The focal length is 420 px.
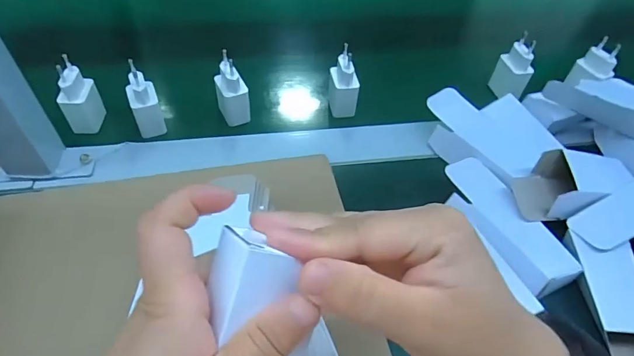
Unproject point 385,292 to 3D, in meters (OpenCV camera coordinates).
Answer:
(0.025, 0.043, 0.157)

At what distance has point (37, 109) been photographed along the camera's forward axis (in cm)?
38.1

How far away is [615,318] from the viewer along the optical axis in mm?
319

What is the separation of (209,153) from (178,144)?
4.4 centimetres

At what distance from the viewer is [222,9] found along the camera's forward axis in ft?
2.89

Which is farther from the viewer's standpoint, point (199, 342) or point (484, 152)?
point (484, 152)

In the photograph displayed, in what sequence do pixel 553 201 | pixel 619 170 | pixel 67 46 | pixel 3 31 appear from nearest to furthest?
pixel 553 201, pixel 619 170, pixel 3 31, pixel 67 46

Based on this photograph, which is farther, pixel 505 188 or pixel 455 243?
pixel 505 188

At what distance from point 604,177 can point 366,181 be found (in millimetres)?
231

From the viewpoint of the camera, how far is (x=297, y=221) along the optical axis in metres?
0.19

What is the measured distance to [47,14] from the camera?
25.81 inches

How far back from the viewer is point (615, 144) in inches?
17.81

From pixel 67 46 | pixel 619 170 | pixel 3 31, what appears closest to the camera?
pixel 619 170

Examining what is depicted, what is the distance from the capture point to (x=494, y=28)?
7.429ft

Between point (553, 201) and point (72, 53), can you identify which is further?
point (72, 53)

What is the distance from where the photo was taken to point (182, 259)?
0.535 feet

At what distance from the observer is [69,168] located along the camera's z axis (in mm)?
410

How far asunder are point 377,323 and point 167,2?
81.2 cm

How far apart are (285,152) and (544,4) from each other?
2.10m

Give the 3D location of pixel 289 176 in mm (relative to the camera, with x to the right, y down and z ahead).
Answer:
(-27, -1, 420)

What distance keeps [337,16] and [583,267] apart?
1.04 meters

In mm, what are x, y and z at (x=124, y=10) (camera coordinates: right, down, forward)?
(-341, -298, 751)

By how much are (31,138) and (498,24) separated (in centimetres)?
235.9
